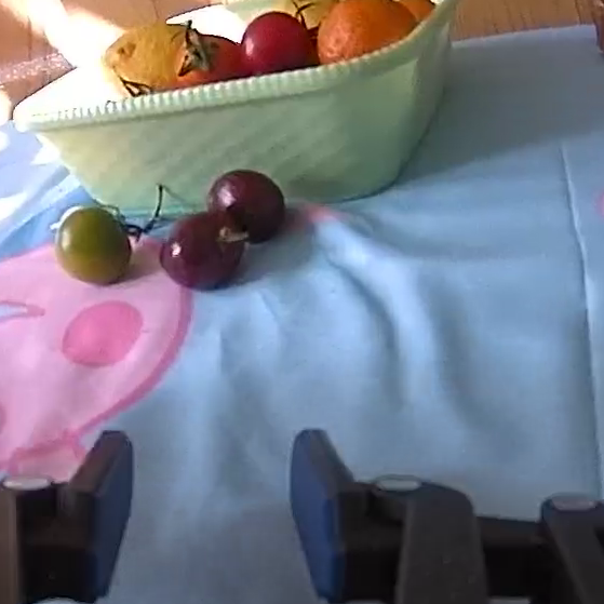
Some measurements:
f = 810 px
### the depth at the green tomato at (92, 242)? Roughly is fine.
The depth is 11 in.

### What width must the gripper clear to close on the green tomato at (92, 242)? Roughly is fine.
Just about 1 in.

